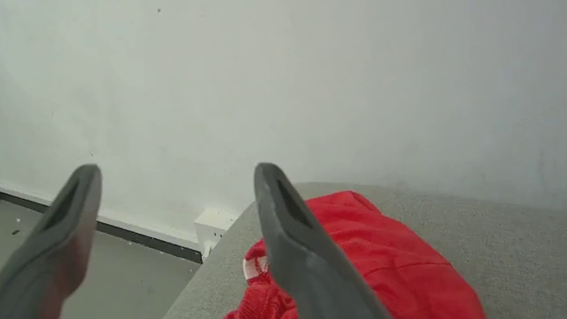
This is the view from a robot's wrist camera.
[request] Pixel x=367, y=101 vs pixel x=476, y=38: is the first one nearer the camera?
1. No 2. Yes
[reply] 1.
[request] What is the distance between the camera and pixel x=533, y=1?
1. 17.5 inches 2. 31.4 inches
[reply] 1.
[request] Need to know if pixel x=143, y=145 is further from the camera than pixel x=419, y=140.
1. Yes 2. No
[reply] 1.
